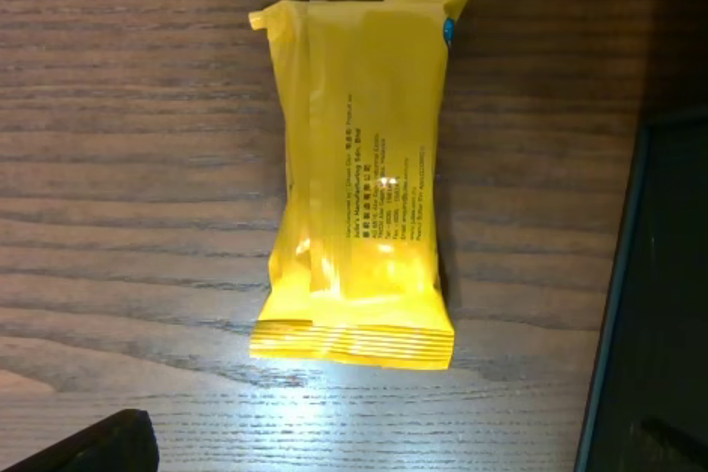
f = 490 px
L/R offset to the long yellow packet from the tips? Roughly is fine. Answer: Left by 9 mm.
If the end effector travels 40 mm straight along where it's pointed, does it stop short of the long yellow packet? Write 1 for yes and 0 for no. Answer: 1
